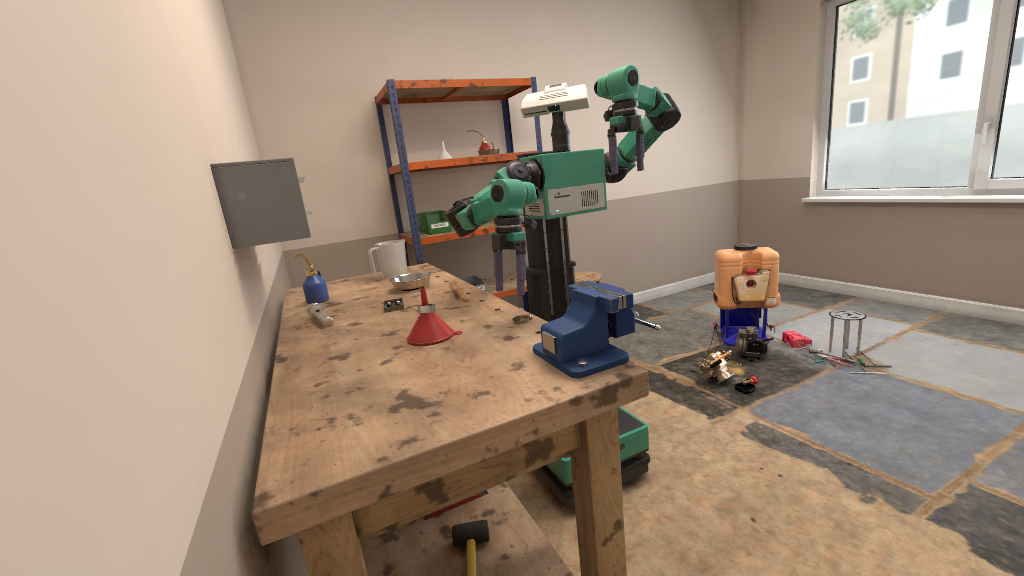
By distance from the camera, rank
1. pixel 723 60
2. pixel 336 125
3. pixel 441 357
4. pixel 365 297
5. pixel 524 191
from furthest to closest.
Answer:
pixel 723 60
pixel 336 125
pixel 365 297
pixel 524 191
pixel 441 357

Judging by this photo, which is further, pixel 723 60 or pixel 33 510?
pixel 723 60

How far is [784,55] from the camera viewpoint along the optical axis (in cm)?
363.5

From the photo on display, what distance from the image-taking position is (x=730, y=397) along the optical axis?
7.484 feet

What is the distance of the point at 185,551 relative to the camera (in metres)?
0.383

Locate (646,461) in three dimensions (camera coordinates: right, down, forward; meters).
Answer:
(0.531, 0.685, 1.732)

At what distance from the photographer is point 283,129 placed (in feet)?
8.401

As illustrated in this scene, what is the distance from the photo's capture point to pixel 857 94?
4714 mm

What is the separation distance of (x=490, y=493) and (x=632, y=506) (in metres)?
0.576

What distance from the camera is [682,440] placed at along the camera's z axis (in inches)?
77.99

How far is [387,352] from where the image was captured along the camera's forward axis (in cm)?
100.0

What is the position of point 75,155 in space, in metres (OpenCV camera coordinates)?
(-0.346, -0.105, 0.348)

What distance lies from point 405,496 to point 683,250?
3913mm

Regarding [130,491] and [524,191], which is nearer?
[130,491]

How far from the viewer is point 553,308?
1.745 m

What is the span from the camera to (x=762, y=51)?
3789 millimetres

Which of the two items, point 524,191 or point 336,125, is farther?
point 336,125

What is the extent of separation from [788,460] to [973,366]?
56.64 inches

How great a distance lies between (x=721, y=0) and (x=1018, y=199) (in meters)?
2.573

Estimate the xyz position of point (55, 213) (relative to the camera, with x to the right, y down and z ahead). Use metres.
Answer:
(-0.313, -0.051, 0.301)

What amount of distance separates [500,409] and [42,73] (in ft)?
2.003

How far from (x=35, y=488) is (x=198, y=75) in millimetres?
1120

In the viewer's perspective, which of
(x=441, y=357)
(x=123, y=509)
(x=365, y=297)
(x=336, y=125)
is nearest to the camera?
(x=123, y=509)
